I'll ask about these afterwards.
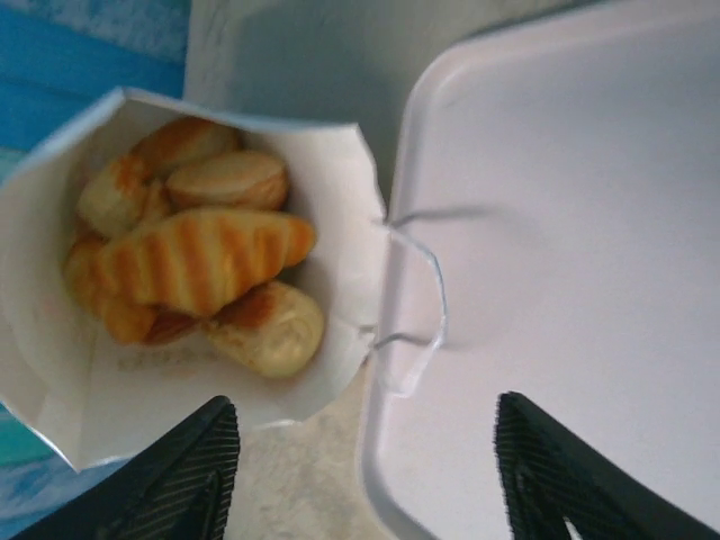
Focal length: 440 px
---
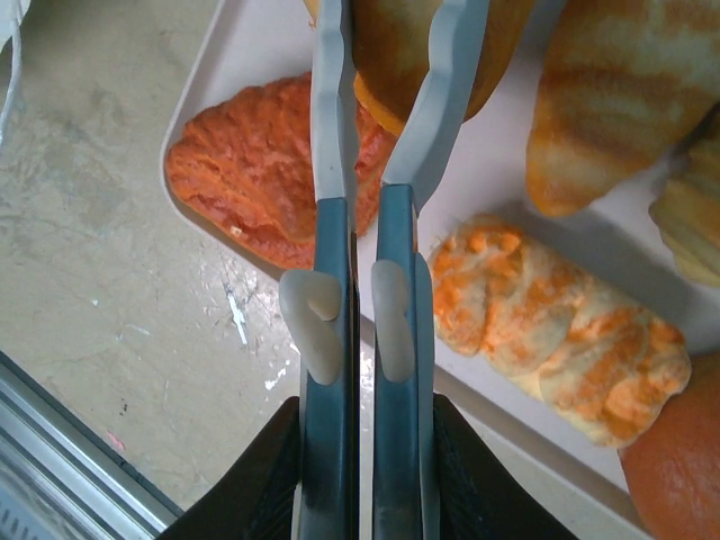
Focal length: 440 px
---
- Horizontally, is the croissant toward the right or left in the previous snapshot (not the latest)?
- left
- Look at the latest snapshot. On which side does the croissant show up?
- right
